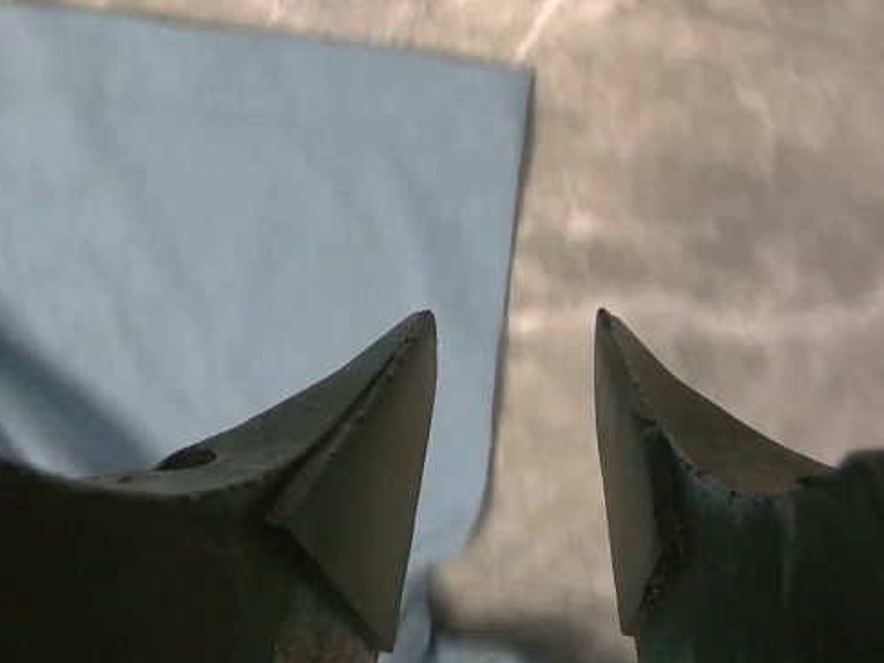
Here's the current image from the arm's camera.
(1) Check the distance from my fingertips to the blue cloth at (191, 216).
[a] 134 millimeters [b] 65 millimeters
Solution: a
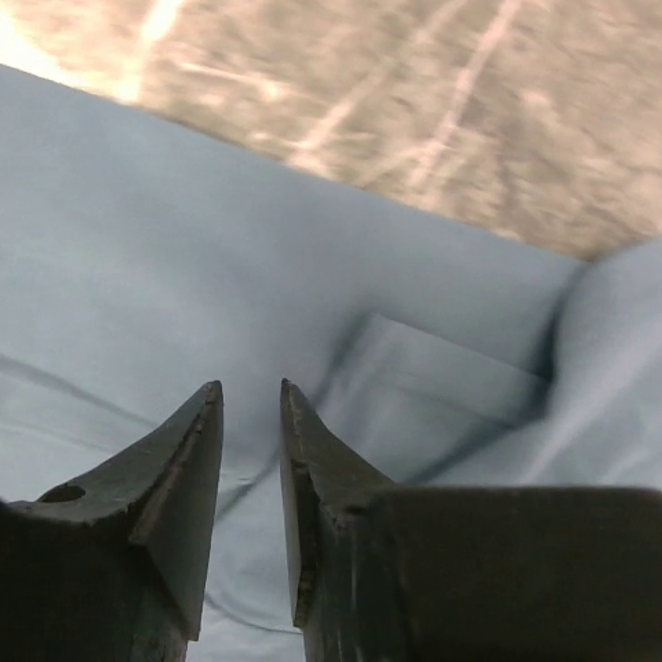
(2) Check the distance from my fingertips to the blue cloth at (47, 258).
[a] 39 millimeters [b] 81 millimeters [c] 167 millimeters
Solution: b
